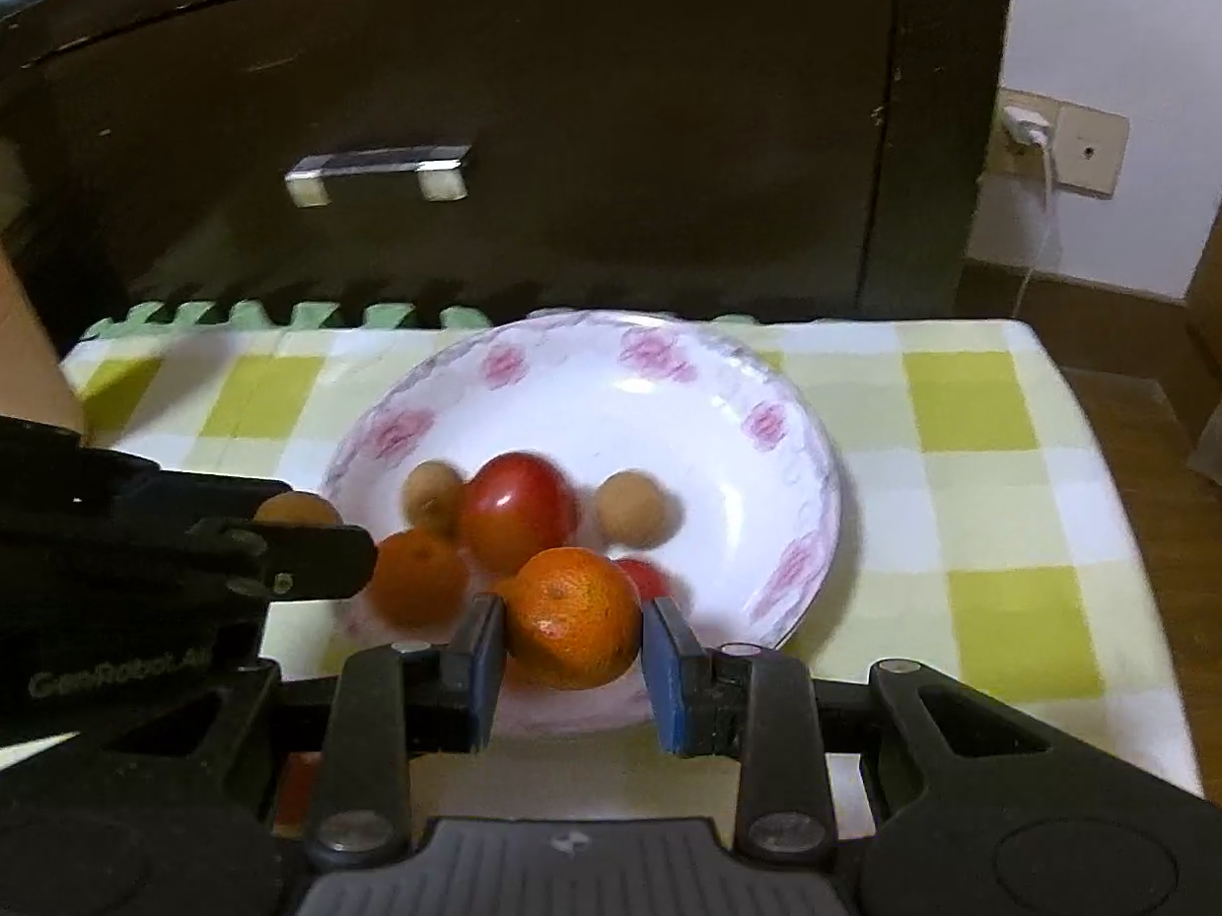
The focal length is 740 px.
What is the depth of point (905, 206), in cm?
28.9
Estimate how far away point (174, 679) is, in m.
0.10
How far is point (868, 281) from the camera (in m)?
0.32
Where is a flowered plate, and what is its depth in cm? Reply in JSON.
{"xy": [604, 392], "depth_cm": 30.9}
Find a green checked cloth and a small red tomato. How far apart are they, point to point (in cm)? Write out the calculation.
Green checked cloth: pixel (987, 557), depth ≈ 24.3 cm
Small red tomato: pixel (522, 508), depth ≈ 23.8 cm
Difference in the image plane ≈ 17.4 cm
Depth difference = 24.3 − 23.8 = 0.5 cm
Distance = √(difference in the image plane² + depth difference²) = √(17.4² + 0.5²) = 17.4 cm
